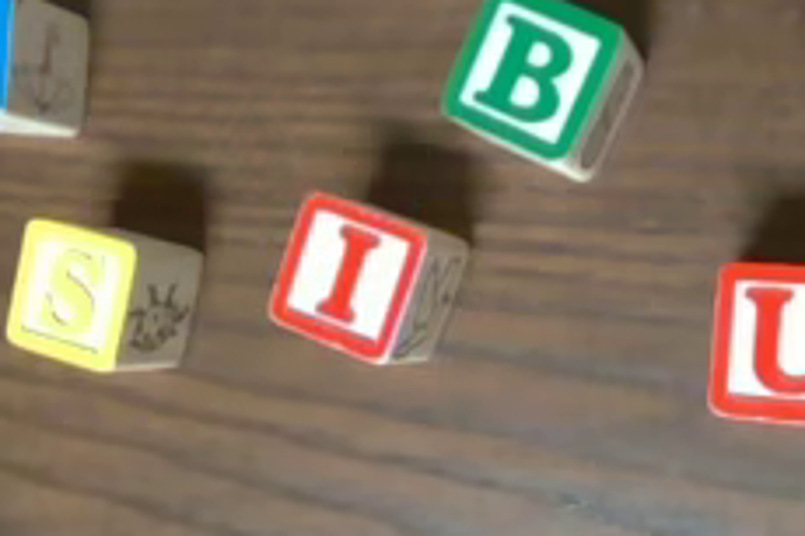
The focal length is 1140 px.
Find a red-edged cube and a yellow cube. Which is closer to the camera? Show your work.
Red-edged cube: pixel (799, 313), depth ≈ 21.9 cm
Yellow cube: pixel (106, 282), depth ≈ 25.7 cm
Comparison: 21.9 < 25.7
Answer: red-edged cube
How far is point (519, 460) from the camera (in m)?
0.265
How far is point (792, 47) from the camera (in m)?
0.246
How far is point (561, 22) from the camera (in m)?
0.228
